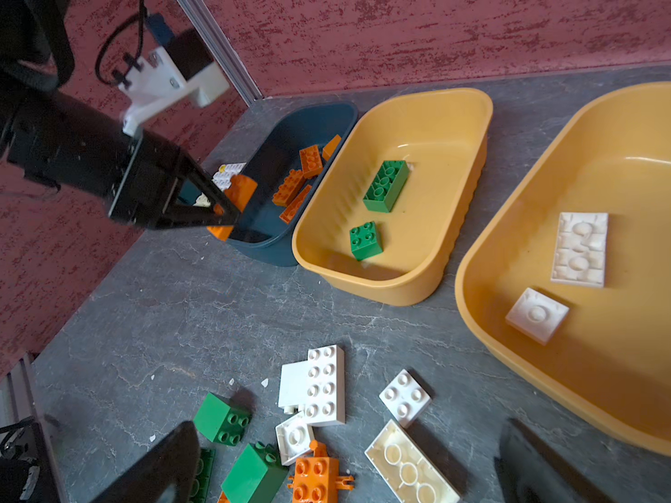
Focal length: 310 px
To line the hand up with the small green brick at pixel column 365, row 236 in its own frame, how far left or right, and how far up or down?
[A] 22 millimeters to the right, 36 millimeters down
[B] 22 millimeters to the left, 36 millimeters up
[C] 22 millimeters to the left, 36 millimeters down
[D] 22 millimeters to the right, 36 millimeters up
[A] 22 millimeters to the right, 36 millimeters down
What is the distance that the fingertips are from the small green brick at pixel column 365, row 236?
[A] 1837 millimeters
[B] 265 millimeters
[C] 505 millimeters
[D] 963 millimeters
[B] 265 millimeters
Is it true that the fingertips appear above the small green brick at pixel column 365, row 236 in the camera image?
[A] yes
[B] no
[B] no
